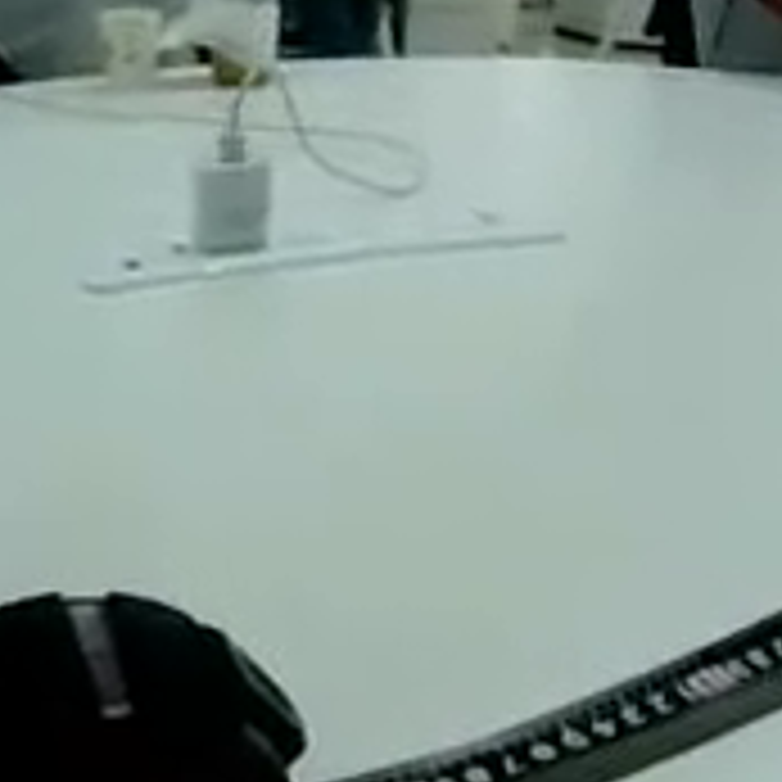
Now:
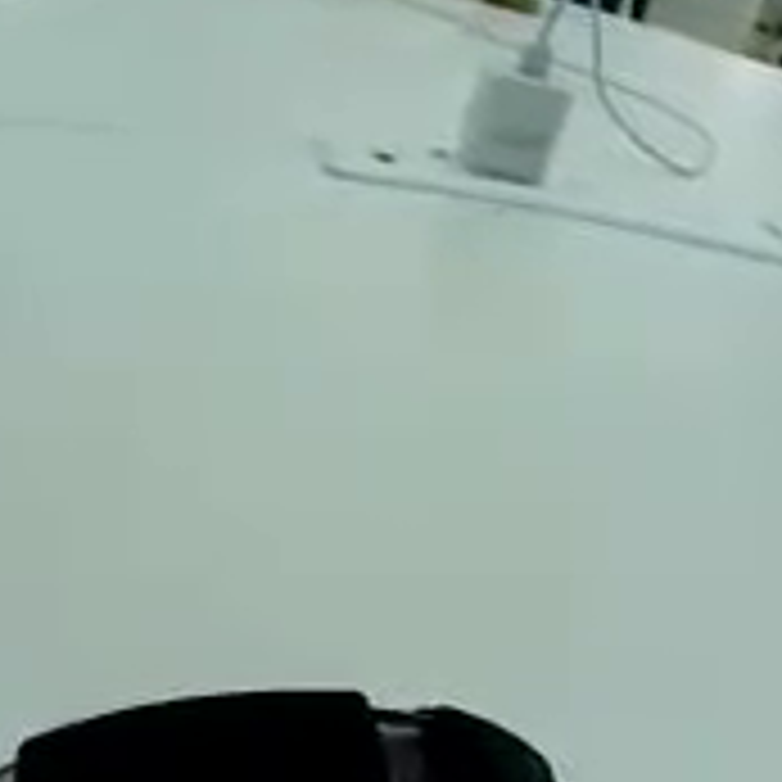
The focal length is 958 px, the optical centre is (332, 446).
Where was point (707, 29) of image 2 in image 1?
[451, 32]
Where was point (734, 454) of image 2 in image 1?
[446, 414]
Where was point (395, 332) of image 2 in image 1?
[156, 402]
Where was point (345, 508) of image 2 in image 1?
[133, 537]
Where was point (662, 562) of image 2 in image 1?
[384, 511]
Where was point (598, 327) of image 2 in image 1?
[324, 350]
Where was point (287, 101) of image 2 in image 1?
[50, 238]
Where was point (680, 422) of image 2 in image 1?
[396, 404]
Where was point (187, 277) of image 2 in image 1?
out of view
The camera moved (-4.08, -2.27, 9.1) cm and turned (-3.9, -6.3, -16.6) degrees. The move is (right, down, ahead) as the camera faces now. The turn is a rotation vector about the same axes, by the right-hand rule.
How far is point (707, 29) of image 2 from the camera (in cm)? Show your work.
Same point in image 1: (451, 32)
Lens distortion: too large to triangulate
Estimated depth ≈ 324.4 cm
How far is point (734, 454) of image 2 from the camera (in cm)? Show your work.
Same point in image 1: (446, 414)
Lens distortion: too large to triangulate
Estimated depth ≈ 31.3 cm
